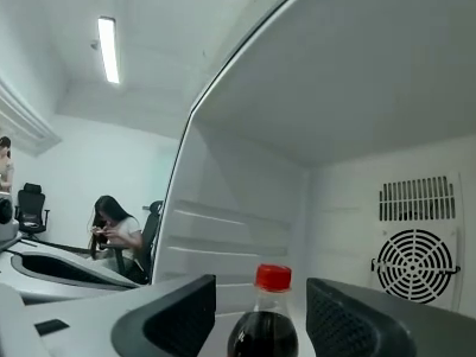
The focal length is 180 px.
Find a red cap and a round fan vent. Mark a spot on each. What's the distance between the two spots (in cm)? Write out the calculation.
Red cap: at (273, 278), depth ≈ 13.5 cm
Round fan vent: at (416, 267), depth ≈ 15.2 cm
Gap across the image ≈ 16.1 cm
Depth gap = 15.2 - 13.5 = 1.7 cm
Total distance = √(gap across the image² + depth gap²) = √(16.1² + 1.7²) = 16.2 cm
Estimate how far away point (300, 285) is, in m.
0.267
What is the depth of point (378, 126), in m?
0.157
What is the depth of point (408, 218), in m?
0.173
